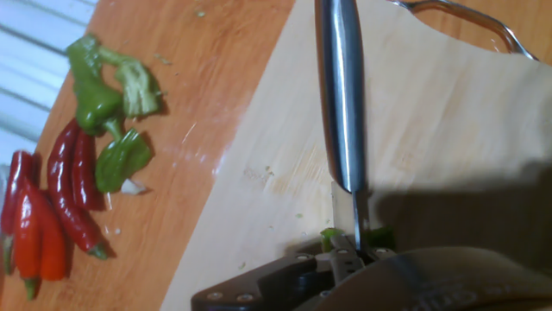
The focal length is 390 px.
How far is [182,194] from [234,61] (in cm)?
11.2

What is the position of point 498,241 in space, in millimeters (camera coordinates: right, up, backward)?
(152, -59, -274)

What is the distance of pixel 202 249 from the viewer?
0.940ft

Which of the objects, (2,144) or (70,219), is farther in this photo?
(2,144)

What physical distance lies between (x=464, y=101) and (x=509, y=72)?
0.037m

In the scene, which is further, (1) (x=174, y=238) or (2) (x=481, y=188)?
(1) (x=174, y=238)

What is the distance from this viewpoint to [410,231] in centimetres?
27.7

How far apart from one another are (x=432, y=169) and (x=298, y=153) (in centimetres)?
9.6

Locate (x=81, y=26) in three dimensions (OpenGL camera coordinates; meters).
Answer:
(-0.164, 0.107, -0.322)

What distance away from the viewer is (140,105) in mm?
297

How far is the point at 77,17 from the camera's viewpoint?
12.70 inches

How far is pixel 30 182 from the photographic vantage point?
11.70 inches

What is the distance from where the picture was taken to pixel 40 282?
0.308m

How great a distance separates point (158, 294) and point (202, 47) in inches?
7.70

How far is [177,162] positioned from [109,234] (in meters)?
0.077

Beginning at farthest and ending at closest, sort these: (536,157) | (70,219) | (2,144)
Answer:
(2,144) > (70,219) > (536,157)

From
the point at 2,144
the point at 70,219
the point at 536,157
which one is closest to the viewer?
the point at 536,157

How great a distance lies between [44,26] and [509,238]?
39.5 centimetres

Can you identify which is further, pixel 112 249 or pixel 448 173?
pixel 112 249

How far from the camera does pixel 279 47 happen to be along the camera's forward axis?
292 millimetres

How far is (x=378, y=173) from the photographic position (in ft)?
0.919

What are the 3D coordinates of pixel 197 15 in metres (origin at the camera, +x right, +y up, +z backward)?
(-0.067, 0.113, -0.314)

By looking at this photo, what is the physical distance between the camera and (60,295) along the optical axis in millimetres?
308
